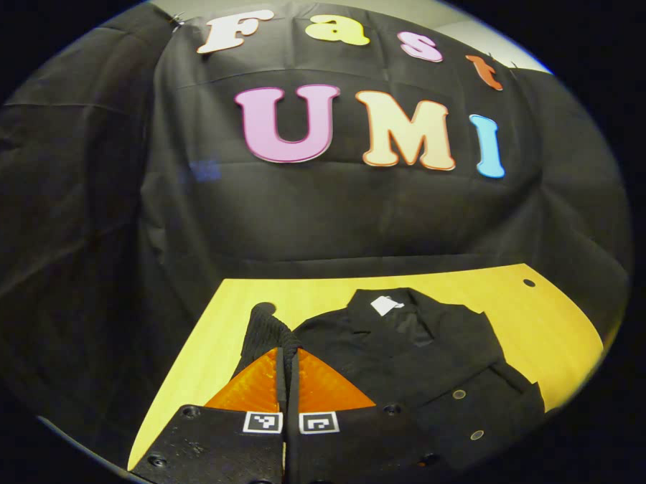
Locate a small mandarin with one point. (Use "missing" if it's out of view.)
missing
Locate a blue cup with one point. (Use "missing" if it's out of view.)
missing
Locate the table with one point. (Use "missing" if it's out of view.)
<204, 340>
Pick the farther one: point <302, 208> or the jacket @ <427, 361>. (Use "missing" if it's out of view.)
point <302, 208>
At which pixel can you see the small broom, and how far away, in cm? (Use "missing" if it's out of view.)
missing
